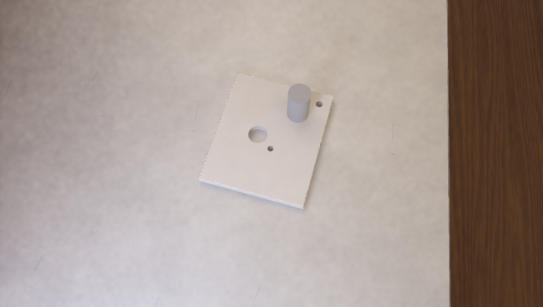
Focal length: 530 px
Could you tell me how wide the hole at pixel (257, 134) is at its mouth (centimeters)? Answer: 2 centimetres
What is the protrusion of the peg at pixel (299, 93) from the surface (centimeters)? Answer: 5 centimetres
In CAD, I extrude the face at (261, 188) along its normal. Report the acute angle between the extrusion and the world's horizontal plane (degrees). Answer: 90°
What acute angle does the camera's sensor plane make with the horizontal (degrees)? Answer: 24°
